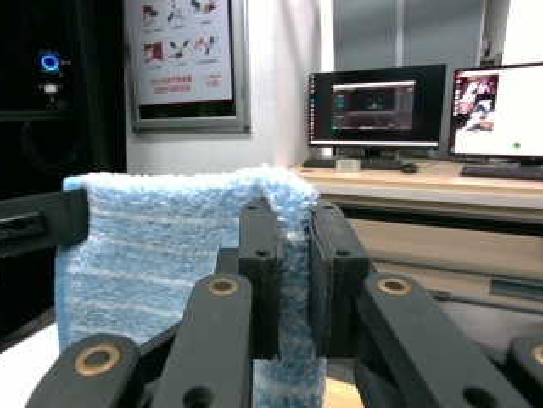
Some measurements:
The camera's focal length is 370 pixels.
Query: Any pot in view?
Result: no
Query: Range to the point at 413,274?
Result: 1.443 m
